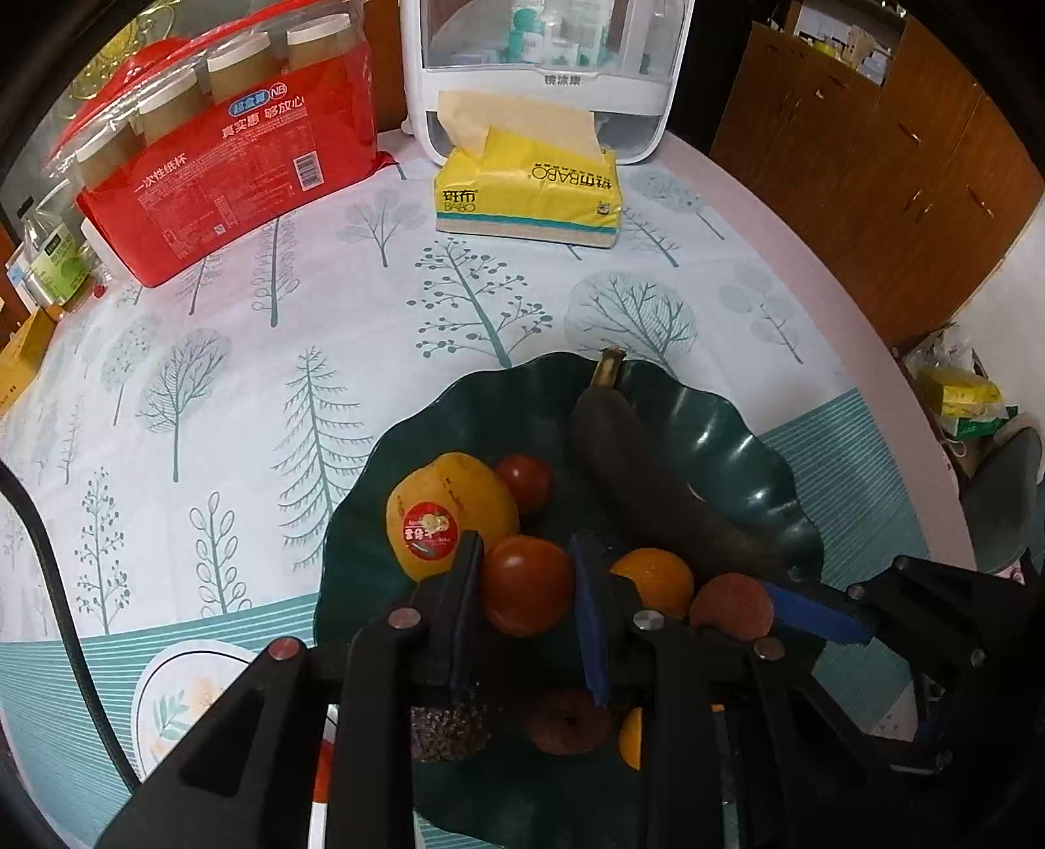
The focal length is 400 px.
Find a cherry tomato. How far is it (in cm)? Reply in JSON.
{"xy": [528, 576], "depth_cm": 10.4}
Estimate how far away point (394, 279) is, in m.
0.25
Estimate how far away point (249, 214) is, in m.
0.27
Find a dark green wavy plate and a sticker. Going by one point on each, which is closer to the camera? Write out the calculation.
Dark green wavy plate: pixel (466, 420), depth: about 18.7 cm
Sticker: pixel (430, 529), depth: about 13.2 cm
Compare the depths: 13.2 < 18.7
Closer to the camera: sticker
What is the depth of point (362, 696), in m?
0.06
